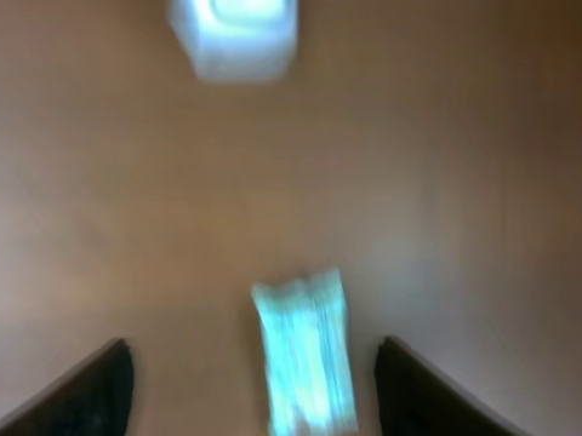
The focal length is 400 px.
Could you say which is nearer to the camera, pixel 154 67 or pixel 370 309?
pixel 154 67

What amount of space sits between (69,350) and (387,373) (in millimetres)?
302

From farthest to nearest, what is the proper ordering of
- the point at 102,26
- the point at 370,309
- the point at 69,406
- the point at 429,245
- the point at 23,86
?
the point at 429,245 → the point at 370,309 → the point at 102,26 → the point at 23,86 → the point at 69,406

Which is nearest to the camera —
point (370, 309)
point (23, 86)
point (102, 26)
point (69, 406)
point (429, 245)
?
point (69, 406)

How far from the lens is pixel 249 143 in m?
0.371

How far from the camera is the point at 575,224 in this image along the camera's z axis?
1.684 feet

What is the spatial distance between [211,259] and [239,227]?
0.039 m

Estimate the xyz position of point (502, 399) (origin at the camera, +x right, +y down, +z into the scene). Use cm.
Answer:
(23.1, 19.9, 44.8)

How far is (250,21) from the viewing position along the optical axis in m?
0.318

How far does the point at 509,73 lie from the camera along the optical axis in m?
0.498

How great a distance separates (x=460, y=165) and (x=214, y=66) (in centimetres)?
28.9

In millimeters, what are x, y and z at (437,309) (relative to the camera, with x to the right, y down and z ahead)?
(153, 97, 429)

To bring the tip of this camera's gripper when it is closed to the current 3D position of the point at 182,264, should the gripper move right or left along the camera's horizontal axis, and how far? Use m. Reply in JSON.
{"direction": "left", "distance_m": 0.086}

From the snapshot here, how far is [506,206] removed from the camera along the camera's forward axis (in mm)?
476

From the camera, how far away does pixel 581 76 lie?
54.2 centimetres

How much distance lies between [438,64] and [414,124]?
0.266 feet

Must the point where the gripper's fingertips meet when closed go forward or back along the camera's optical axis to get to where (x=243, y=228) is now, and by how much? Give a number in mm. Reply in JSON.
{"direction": "forward", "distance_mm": 267}

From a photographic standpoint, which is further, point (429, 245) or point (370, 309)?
point (429, 245)

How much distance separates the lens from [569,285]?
500 mm

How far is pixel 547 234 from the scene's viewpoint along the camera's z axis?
49.5 centimetres

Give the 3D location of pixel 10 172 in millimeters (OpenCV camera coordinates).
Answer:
(-226, -37, 296)

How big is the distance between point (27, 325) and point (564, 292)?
0.571 metres

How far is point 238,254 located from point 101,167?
141 millimetres

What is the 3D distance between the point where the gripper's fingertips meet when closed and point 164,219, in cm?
26.5

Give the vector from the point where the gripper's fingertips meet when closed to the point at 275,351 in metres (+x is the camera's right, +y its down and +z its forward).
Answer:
(-0.005, 0.086, 0.257)

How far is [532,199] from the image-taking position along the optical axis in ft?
1.614

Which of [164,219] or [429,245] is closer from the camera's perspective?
[164,219]
